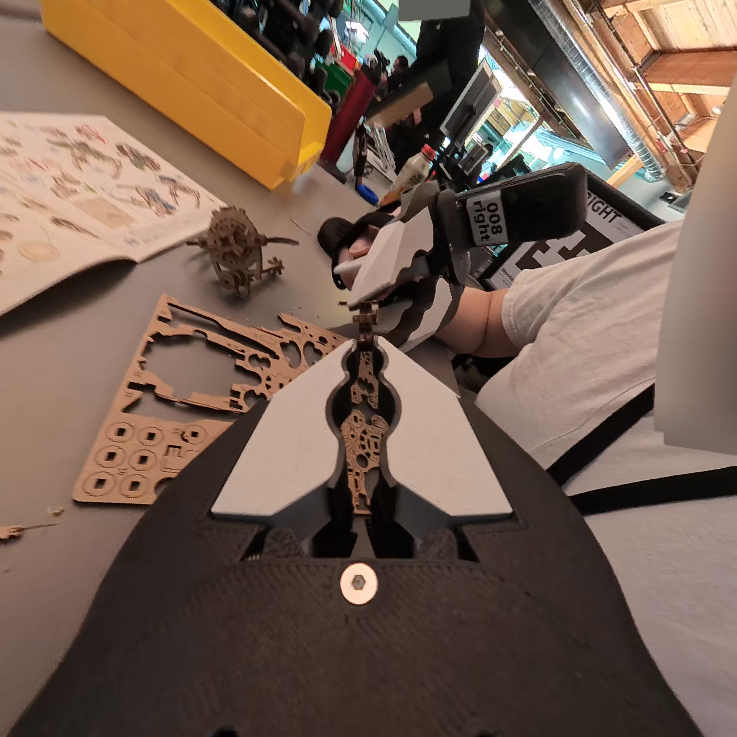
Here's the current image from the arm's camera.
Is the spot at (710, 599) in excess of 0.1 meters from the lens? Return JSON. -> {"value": true}
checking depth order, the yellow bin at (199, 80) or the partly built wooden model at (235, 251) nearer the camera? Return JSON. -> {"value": "partly built wooden model"}
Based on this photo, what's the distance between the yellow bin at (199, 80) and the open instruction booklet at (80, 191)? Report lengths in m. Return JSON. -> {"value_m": 0.232}
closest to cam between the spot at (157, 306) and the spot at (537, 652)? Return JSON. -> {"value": "spot at (537, 652)"}
